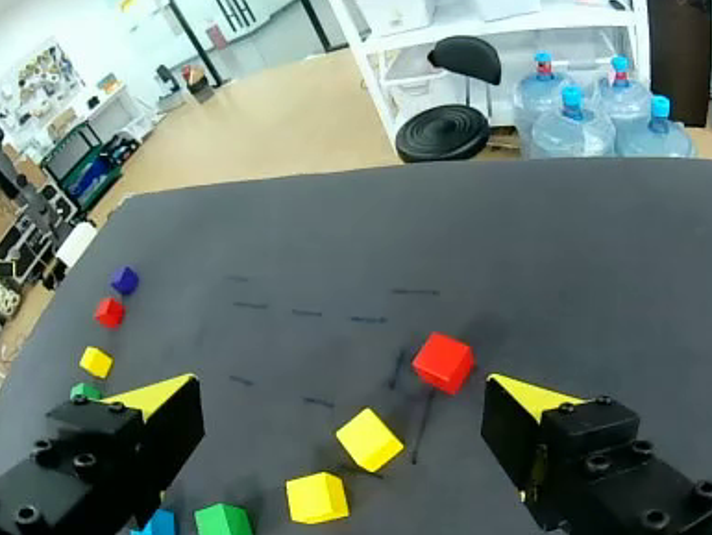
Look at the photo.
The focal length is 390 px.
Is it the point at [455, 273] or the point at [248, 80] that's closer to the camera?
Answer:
I'd say the point at [455, 273].
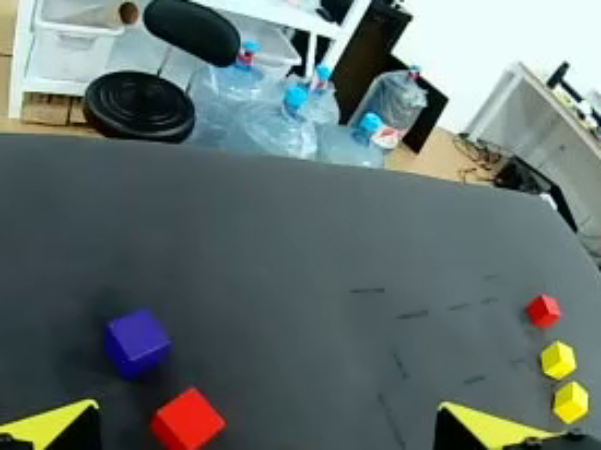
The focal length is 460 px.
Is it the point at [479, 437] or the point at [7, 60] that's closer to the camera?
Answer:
I'd say the point at [479, 437].
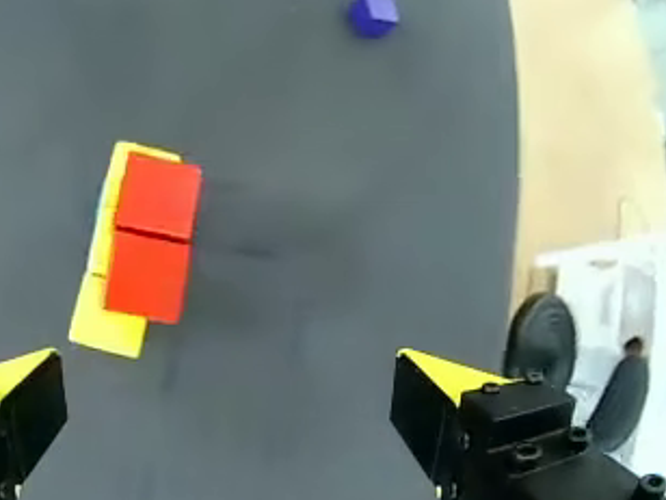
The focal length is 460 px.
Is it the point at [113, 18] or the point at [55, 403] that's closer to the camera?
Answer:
I'd say the point at [55, 403].
